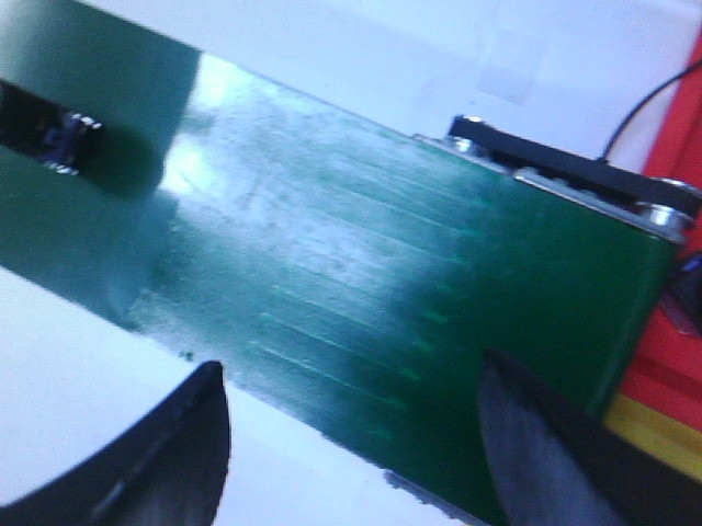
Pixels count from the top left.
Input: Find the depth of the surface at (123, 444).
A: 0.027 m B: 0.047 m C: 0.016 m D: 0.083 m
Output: D
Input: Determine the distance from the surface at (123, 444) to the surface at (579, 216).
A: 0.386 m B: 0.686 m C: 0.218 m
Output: C
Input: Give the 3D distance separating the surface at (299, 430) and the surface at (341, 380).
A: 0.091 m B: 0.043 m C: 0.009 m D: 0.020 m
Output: A
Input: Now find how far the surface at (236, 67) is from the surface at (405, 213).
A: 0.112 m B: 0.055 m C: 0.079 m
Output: A
